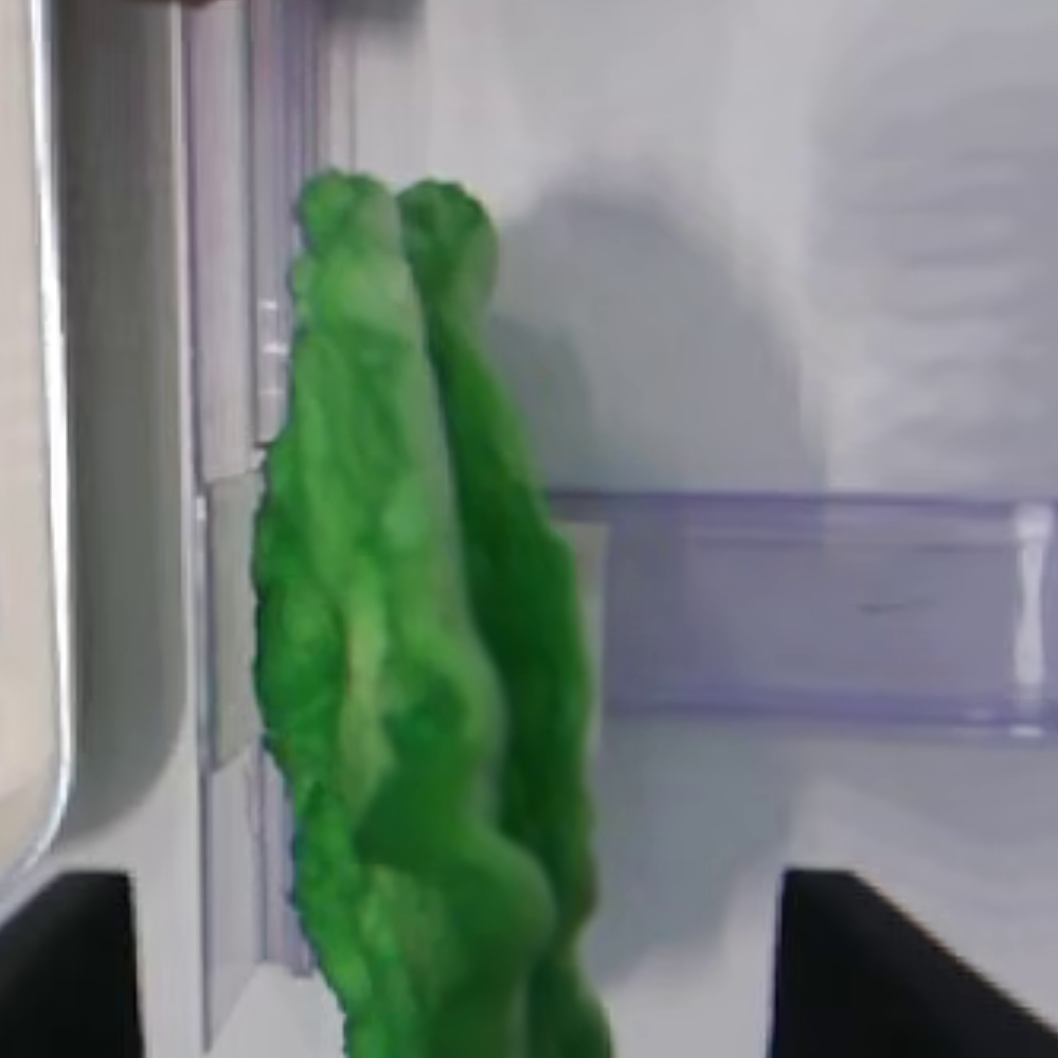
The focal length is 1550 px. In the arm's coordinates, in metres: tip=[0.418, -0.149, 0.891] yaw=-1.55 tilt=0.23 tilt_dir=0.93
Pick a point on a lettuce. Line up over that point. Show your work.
Lettuce: at (420, 897)
Where the gripper would land: (451, 971)
Error right in the picture: about -0.001 m
Error up in the picture: about 0.010 m
Picture right, in the arm's axes = (cos(yaw), sin(yaw)) = (cos(-1.55), sin(-1.55)) = (0.021, -1.000)
Picture up, in the arm's axes = (-sin(yaw), cos(yaw)) = (1.000, 0.021)
Move = error right * picture right + error up * picture up = -0.001 * (0.021, -1.000) + 0.010 * (1.000, 0.021) = (0.010, 0.001) m
Target = tip + move = (0.418, -0.149) + (0.010, 0.001) = (0.428, -0.148) m
Length of the move = sqrt(0.010^2 + 0.001^2) = 0.010 m
Lined up before the move (within 0.02 m)? 0.010 < 0.02, so yes
